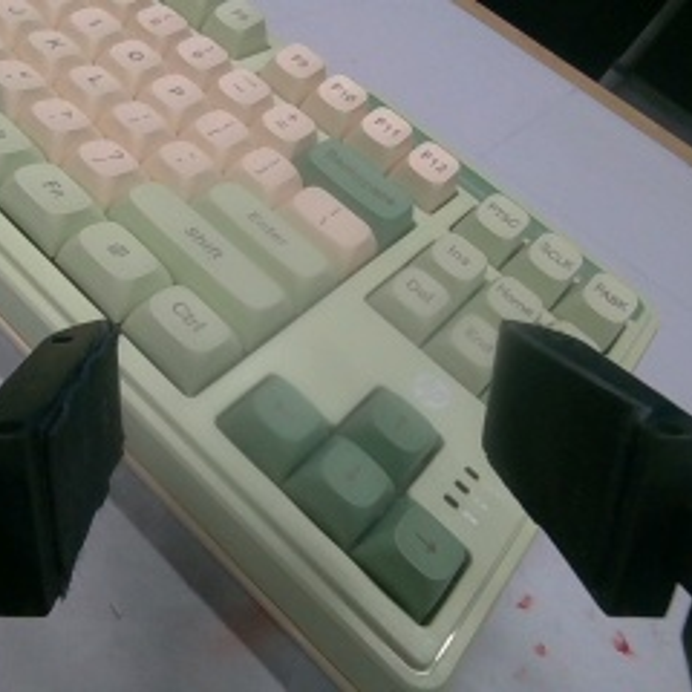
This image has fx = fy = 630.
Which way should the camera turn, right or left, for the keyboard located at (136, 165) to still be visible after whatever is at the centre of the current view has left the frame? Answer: left
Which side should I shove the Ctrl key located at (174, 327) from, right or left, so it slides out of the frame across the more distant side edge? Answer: left
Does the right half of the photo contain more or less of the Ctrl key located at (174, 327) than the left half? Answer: less
